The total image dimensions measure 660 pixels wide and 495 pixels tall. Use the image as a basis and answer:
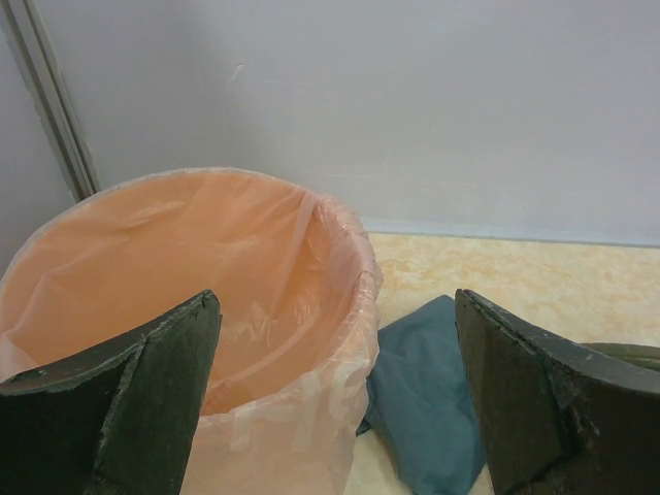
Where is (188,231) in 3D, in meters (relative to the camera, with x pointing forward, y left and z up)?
(0.375, 0.137, 0.015)

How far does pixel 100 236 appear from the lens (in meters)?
0.32

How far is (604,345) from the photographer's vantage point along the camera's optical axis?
41.6 centimetres

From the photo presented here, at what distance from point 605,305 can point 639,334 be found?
0.06 metres

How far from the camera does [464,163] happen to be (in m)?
0.66

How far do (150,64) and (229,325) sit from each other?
39.5 cm

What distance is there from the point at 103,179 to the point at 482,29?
2.057 feet

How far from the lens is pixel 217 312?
0.485 feet

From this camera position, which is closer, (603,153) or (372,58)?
(372,58)

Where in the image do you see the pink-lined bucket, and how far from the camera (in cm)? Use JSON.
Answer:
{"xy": [186, 259], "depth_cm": 38.4}

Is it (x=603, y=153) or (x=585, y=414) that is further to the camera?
(x=603, y=153)

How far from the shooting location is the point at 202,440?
19.0 cm

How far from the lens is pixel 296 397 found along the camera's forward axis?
206 millimetres

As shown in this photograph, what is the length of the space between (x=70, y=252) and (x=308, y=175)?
0.42 meters

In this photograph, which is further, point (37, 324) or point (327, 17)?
point (327, 17)

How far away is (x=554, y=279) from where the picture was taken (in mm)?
658

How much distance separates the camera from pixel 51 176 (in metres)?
0.58

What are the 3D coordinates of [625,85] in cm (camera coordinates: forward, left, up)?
(58.3, -42.5, 23.8)
